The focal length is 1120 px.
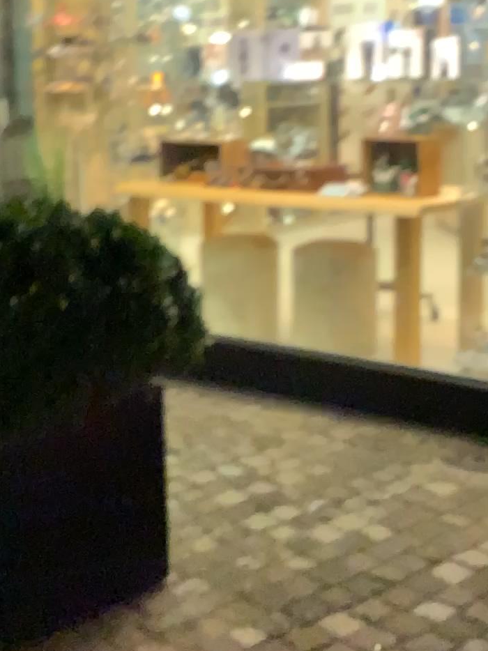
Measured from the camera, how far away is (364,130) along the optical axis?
16.0 feet

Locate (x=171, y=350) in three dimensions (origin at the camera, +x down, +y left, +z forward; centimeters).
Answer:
(6, 17, 268)

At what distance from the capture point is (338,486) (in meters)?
3.48

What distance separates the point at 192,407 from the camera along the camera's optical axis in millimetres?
4302

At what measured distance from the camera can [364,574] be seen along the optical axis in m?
2.89

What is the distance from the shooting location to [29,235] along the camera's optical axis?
249 centimetres

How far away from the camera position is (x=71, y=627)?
8.77 feet

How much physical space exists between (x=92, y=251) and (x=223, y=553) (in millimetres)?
984

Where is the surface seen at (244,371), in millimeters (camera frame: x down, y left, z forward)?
(182, -1, 4607)

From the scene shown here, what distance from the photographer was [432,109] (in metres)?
4.83

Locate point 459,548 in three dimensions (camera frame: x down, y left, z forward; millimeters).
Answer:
(576, -558, 3011)

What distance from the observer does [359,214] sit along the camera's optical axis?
15.7 ft

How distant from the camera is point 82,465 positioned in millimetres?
2692
